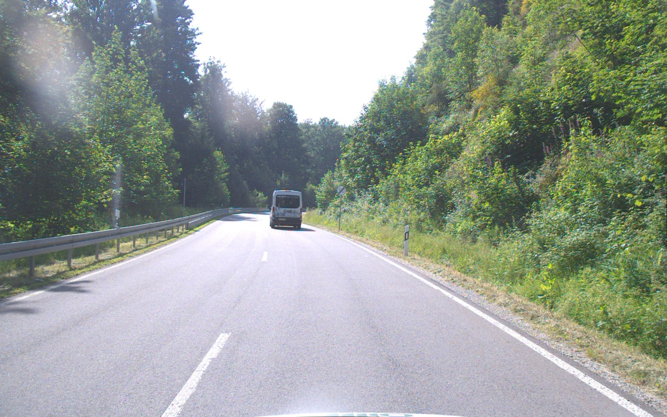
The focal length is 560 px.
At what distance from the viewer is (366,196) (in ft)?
143

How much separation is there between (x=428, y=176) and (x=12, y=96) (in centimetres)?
1899

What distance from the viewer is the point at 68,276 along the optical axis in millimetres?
11919

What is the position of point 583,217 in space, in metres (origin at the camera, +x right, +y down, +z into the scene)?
(5.83, 0.28, 13.37)

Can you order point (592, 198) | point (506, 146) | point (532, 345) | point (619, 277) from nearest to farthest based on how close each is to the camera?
1. point (532, 345)
2. point (619, 277)
3. point (592, 198)
4. point (506, 146)

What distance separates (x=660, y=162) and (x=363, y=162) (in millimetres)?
37244

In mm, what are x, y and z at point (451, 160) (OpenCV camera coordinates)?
(5463, -2069, 27295)

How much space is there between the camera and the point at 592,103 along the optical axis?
19.9 m

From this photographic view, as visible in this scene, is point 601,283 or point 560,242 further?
point 560,242

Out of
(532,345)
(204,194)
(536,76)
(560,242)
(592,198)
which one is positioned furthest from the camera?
(204,194)

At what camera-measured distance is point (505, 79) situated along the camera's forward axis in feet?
110

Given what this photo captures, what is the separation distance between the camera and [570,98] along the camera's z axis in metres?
20.4

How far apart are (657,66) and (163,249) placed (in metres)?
15.7

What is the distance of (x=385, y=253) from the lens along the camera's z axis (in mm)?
18715

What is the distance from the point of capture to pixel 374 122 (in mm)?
46660

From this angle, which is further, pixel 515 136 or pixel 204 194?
pixel 204 194

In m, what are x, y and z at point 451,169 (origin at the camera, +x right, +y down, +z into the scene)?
(5.35, -1.59, 26.65)

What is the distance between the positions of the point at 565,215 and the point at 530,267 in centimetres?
175

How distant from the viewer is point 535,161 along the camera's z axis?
2148cm

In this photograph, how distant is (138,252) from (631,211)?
13.9 metres

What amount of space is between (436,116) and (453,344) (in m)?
43.4

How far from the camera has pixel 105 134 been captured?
35643 mm

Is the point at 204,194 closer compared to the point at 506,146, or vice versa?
the point at 506,146
